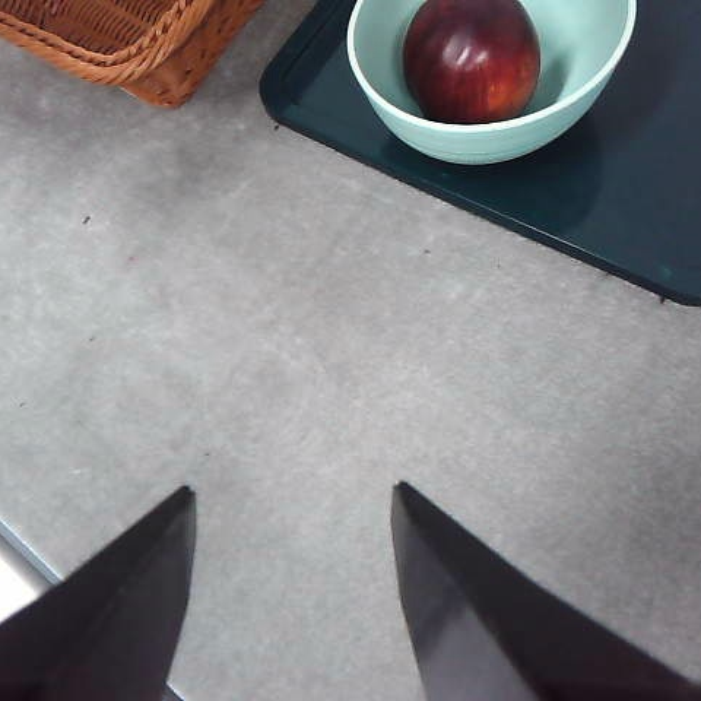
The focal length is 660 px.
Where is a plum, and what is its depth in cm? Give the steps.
Position in the image: (469, 60)
Endpoints: (403, 62), (539, 62)
Apparent size = 539 − 403 = 136 px
Actual size ≈ 5.9 cm
Distance from the camera = focal length × actual size / apparent size = 660 × 5.9 / 136 = 28.6 cm
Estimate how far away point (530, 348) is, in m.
0.289
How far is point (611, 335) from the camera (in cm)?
28.2
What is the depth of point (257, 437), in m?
0.308
